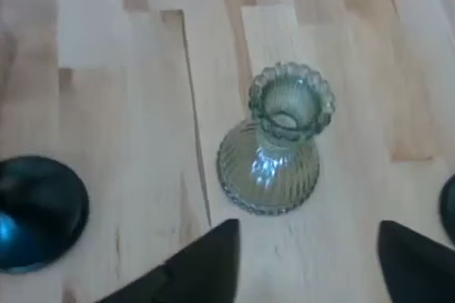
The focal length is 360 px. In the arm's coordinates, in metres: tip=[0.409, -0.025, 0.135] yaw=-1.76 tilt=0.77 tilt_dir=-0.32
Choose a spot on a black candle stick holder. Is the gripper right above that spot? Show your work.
Black candle stick holder: at (20, 219)
Where the gripper would land: (272, 283)
Offset right in the image ≈ -0.141 m
Offset up in the image ≈ 0.029 m
Image right, in the arm's axes = (cos(yaw), sin(yaw)) = (cos(-1.76), sin(-1.76)) = (-0.188, -0.982)
Image up, in the arm's axes = (-sin(yaw), cos(yaw)) = (0.982, -0.188)
Move = offset right × image right + offset up × image up = -0.141 × (-0.188, -0.982) + 0.029 × (0.982, -0.188) = (0.055, 0.133) m
Goal = tip + move = (0.409, -0.025) + (0.055, 0.133) = (0.464, 0.108) m
Distance to move = √(0.055² + 0.133²) = 0.144 m
Lined up (within 0.02 m)? 0.144 ≥ 0.02, so no
